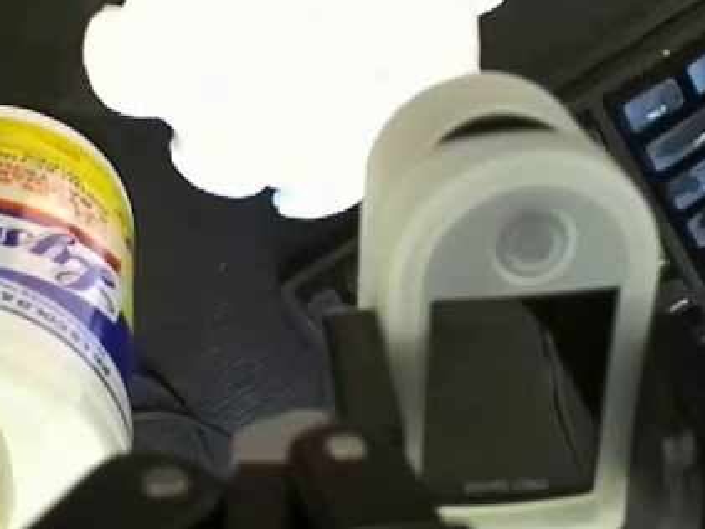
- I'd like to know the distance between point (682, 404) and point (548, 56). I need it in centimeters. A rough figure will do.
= 37
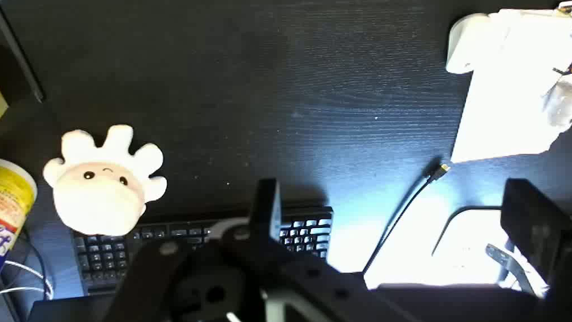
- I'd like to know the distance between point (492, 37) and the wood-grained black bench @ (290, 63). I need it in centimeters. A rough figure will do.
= 31
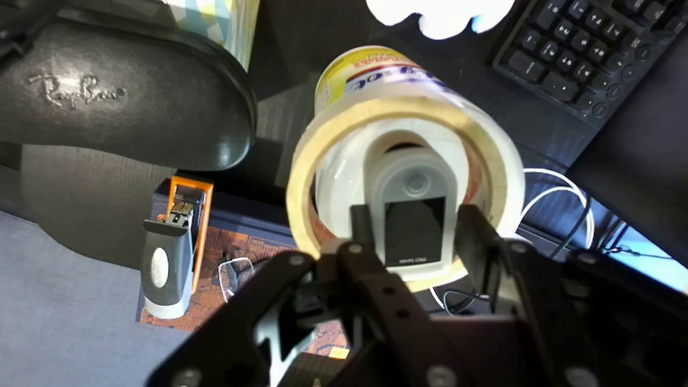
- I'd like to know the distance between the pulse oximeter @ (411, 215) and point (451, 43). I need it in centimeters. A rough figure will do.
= 26
